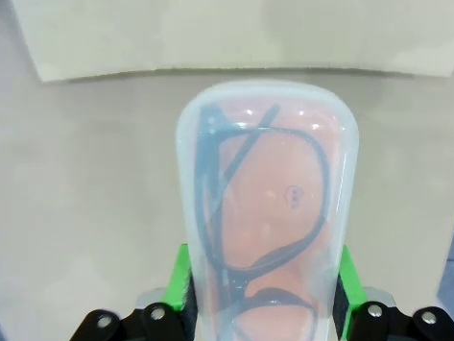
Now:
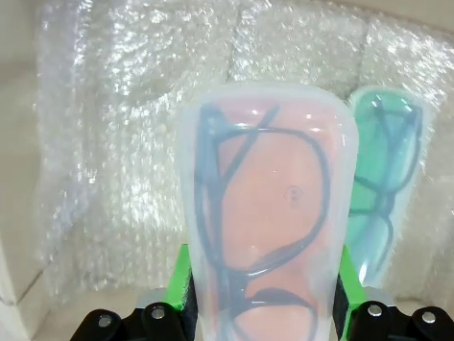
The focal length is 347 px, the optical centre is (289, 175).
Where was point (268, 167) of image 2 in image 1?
moved
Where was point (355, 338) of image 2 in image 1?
on the gripper
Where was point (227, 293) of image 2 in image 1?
moved
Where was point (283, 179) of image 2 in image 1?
moved
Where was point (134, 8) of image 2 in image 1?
out of view
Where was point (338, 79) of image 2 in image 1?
out of view
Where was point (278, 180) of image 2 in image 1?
moved
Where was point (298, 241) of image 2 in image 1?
moved
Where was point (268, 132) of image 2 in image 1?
moved
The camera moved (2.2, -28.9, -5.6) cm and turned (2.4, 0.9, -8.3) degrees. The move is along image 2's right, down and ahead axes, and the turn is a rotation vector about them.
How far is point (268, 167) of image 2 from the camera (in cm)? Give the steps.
Match in image 1: it moved, so can't triangulate
Depth by eye ≈ 11.1 cm
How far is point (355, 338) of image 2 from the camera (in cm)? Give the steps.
Match in image 1: it moves with the camera, so can't triangulate
Depth by eye ≈ 8.7 cm
